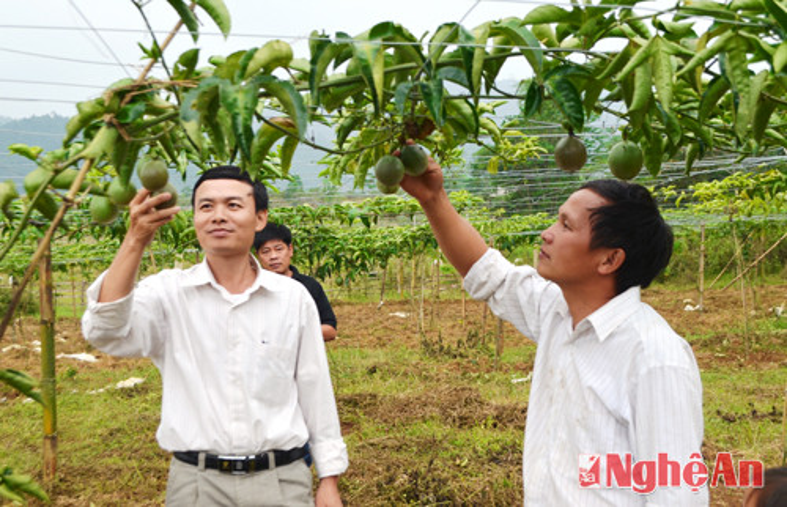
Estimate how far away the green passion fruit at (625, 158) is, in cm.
133.2
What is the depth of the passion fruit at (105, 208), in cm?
116.7
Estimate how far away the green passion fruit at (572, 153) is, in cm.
135.5
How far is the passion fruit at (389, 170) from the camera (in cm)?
130.6
